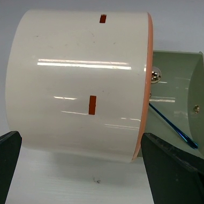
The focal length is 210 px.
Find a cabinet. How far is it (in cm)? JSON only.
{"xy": [80, 77], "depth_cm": 23.5}
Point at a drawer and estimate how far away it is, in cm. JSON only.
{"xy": [200, 87], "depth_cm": 41.5}
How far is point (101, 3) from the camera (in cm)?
55.1
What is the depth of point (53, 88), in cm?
23.6
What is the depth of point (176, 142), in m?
0.446
